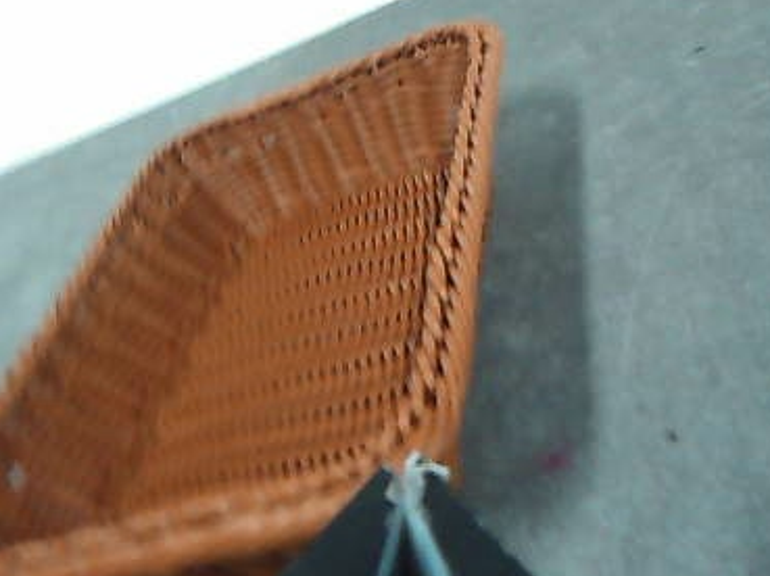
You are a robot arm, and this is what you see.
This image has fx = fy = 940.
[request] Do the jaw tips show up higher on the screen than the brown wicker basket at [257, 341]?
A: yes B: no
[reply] B
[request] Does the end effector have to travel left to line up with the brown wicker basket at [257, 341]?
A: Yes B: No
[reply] A
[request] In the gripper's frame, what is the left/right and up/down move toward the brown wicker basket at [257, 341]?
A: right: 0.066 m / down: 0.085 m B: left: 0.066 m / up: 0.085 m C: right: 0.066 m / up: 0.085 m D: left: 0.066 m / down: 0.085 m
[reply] D
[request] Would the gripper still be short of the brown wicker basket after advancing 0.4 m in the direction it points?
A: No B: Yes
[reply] A
